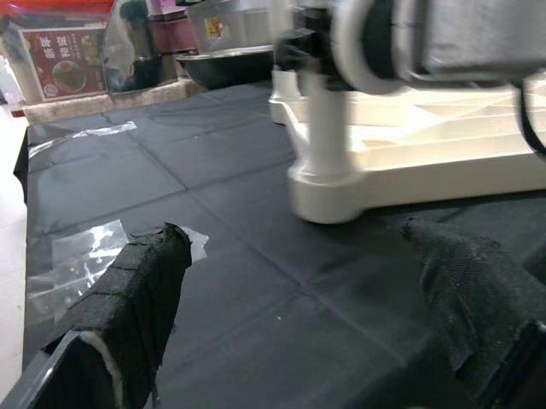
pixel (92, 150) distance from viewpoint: 51 cm
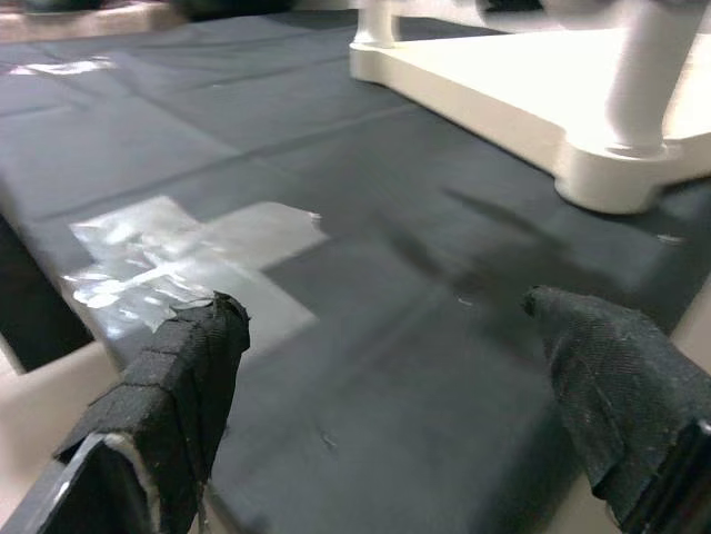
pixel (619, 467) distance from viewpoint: 7 cm
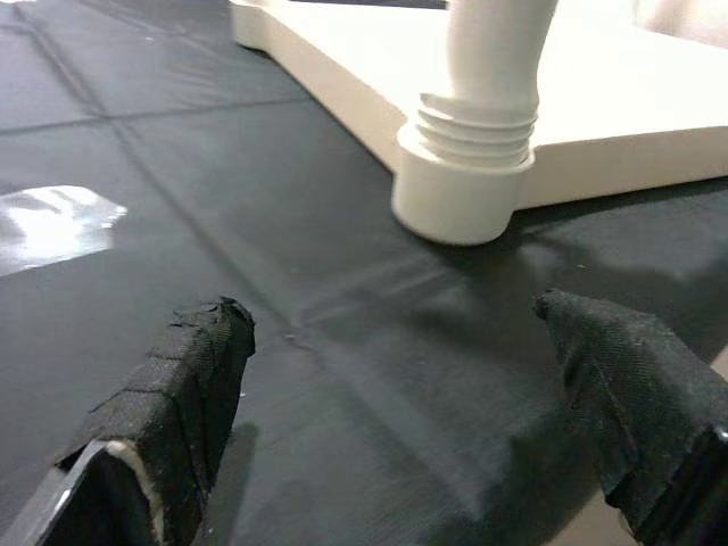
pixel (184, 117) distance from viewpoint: 26 cm
